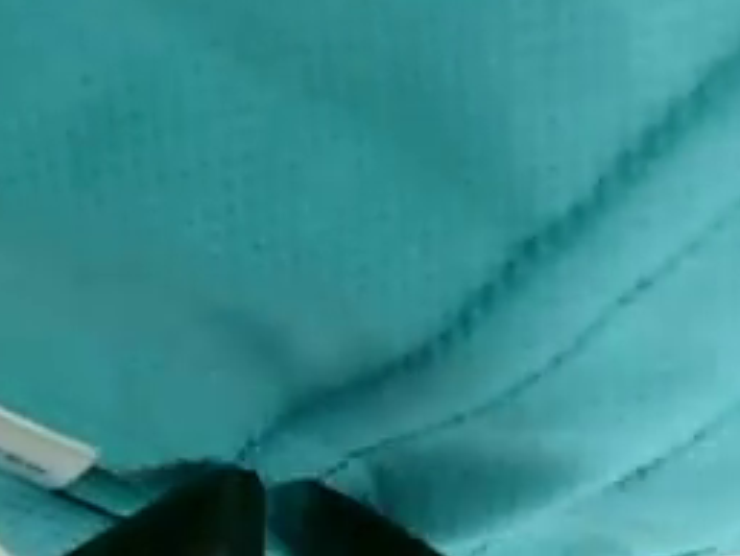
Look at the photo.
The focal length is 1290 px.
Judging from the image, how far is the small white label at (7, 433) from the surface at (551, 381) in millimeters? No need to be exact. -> 54
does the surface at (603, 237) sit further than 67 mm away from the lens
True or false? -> true
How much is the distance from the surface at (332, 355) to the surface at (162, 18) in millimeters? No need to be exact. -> 36
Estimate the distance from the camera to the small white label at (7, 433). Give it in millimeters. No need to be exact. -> 129
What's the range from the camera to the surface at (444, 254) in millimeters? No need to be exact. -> 124
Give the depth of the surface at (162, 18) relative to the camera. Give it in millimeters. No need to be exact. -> 118
